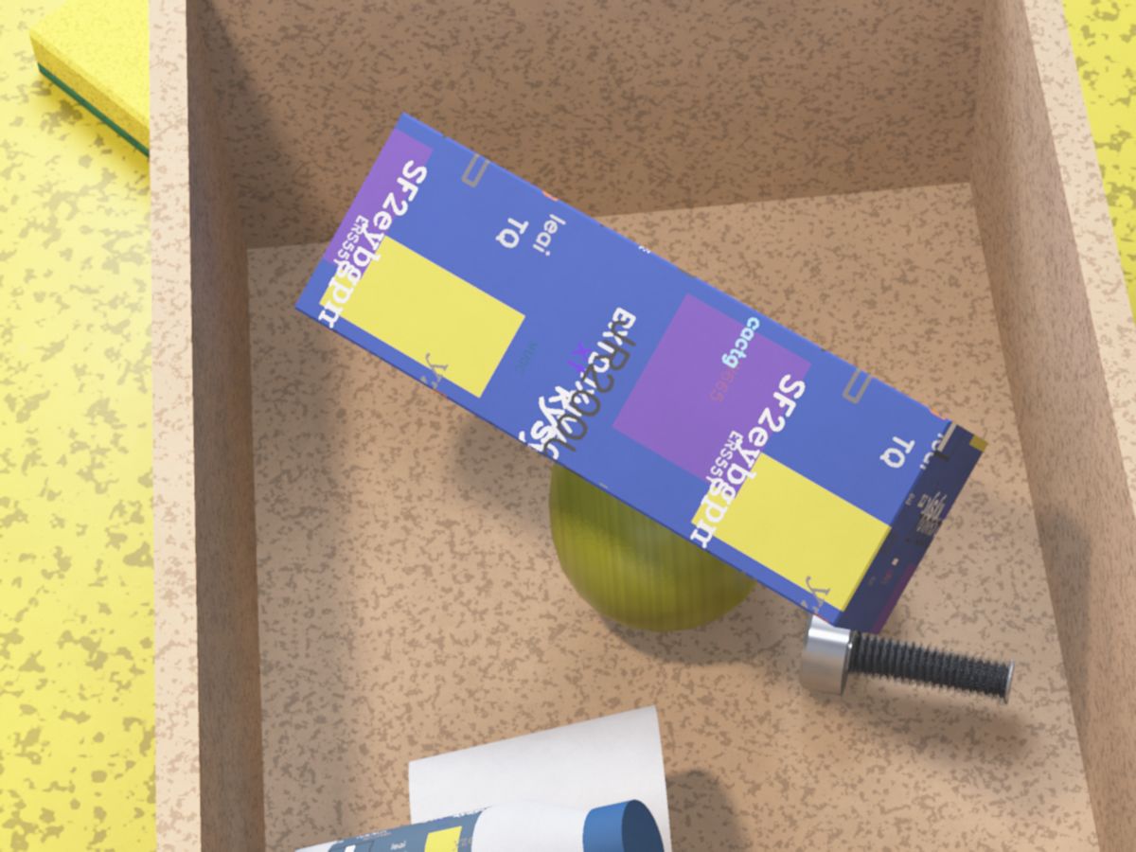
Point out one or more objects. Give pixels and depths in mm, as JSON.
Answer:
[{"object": "box", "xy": [641, 379], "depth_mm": 1006}]

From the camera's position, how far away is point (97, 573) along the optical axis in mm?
1170

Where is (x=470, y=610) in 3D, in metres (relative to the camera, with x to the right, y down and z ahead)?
(-0.034, 0.064, 1.150)

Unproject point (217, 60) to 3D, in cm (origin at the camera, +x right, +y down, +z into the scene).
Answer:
(-12.4, -12.9, 115.9)

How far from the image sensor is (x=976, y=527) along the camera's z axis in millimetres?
1160

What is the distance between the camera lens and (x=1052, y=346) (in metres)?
1.086

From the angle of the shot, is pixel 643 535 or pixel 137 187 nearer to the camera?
pixel 643 535

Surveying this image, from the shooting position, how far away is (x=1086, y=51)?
4.226 feet

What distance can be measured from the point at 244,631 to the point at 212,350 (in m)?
0.096

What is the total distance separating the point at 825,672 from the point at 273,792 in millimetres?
191

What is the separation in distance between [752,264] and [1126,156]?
15.3 cm

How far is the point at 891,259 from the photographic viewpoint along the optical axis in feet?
4.035

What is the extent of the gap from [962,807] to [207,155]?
1.107 feet

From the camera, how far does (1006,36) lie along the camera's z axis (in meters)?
1.122

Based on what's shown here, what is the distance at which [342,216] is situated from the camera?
123.6 centimetres

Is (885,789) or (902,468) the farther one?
(885,789)

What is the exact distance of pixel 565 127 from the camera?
3.951ft

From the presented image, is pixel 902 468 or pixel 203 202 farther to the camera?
pixel 203 202
